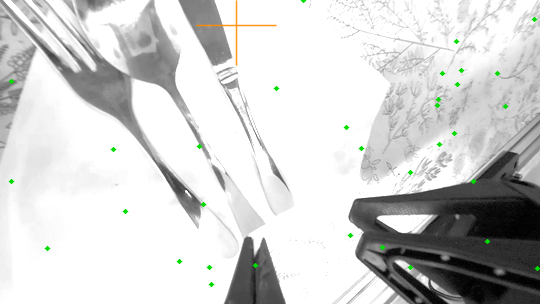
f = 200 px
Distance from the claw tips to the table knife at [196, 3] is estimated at 11.2 cm.
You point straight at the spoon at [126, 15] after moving 4.9 cm left and 9.0 cm up.
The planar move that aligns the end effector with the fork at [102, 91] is 6.7 cm left and 6.2 cm up.
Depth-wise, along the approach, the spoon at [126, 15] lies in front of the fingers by 2.9 cm.
